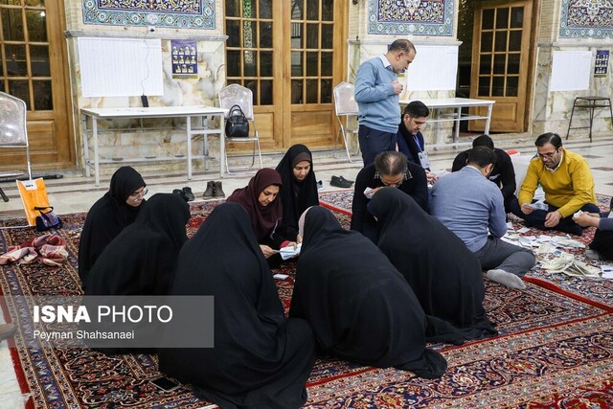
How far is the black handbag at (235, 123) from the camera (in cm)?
642.2
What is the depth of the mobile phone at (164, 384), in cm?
232.2
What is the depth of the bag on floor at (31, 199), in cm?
442.6
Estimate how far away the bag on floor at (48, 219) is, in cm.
437.9
